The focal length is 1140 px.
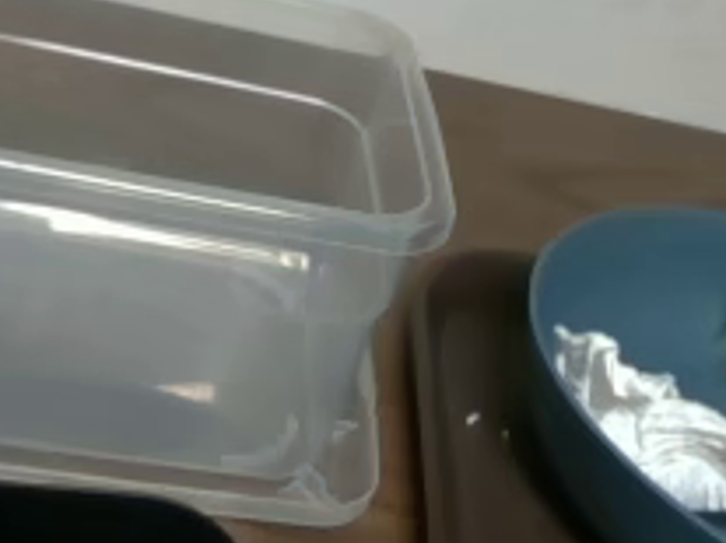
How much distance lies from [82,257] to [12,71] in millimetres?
125

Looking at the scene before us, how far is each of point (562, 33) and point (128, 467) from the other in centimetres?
39.0

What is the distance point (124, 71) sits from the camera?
37.9 cm

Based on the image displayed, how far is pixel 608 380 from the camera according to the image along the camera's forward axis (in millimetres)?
356

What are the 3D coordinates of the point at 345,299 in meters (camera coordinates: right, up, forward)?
(-0.005, -0.007, 0.293)

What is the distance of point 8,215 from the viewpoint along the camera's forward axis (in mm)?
270

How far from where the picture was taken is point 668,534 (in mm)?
311

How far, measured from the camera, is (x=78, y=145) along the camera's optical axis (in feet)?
1.291

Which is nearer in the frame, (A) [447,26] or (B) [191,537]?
(B) [191,537]

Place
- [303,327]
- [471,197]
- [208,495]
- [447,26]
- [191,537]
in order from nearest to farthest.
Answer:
[191,537] < [303,327] < [208,495] < [471,197] < [447,26]

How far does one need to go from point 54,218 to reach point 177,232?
0.096 feet

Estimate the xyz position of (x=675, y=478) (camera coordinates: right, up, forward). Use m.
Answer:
(0.095, -0.063, 0.354)

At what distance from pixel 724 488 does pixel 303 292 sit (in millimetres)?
152

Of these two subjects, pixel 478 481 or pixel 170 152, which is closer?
pixel 478 481

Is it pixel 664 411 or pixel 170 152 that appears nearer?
pixel 664 411

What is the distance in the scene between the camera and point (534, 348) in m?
0.351

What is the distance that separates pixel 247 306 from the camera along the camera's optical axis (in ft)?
0.972

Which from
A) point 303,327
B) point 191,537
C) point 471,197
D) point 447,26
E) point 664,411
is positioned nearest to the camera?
point 191,537

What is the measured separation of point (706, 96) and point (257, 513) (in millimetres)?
424

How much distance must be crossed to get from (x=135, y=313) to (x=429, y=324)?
0.146 m

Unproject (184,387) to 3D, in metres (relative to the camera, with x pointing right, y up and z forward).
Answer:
(-0.050, -0.032, 0.319)

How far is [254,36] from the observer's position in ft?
1.231

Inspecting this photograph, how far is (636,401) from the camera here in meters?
0.356
